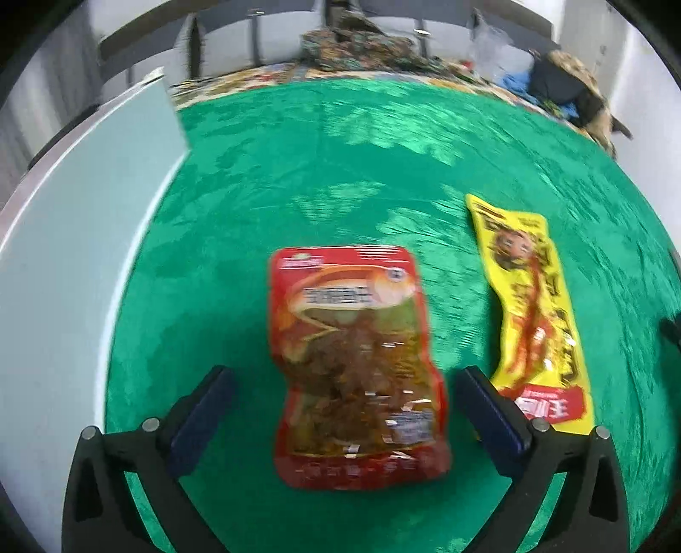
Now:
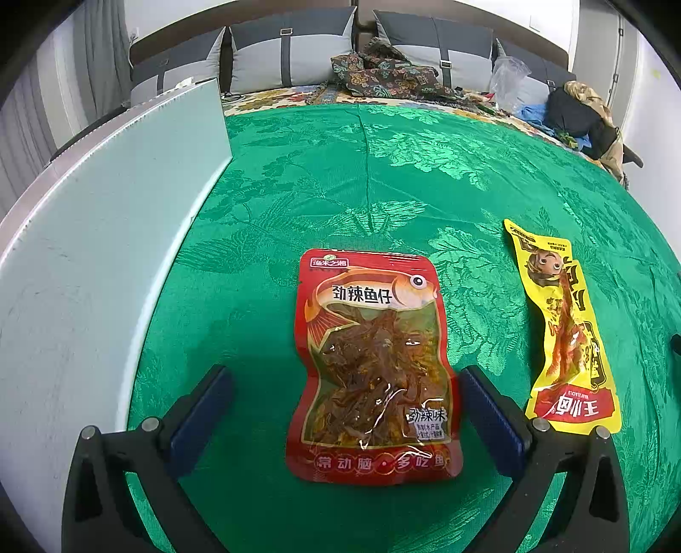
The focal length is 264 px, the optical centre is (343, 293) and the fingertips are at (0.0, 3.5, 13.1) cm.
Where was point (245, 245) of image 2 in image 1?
[193, 247]
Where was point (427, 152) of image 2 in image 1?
[389, 126]
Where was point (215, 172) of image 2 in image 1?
[169, 170]
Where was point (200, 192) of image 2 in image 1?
[154, 194]
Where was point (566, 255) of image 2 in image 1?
[540, 232]
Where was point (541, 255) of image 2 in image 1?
[506, 235]
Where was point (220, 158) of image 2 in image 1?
[174, 155]
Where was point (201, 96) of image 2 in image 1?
[150, 96]
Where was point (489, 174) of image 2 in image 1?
[457, 146]
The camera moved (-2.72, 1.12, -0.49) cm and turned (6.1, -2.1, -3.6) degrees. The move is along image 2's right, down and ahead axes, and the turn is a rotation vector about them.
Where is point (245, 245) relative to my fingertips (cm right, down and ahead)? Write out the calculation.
Match in image 1: (193, 247)
Lens distortion: too large to triangulate
Depth ~ 16.4 cm
Right of the camera ~ -6.5 cm
Down from the camera ~ -3.2 cm
From the fingertips = (right, down, depth) - fingertips = (-6.5, -3.2, 16.4) - (0.0, 3.5, 13.1) = (-6.5, -6.7, 3.3) cm
Between the fingers? no
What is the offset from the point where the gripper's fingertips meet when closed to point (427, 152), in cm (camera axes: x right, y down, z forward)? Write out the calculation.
Match in image 1: (389, 126)
Lens distortion: too large to triangulate
Depth ~ 25.2 cm
Right of the camera ~ 9.4 cm
Down from the camera ~ -15.6 cm
From the fingertips = (right, down, depth) - fingertips = (9.4, -15.6, 25.2) - (0.0, 3.5, 13.1) = (9.4, -19.1, 12.1) cm
Between the fingers? no
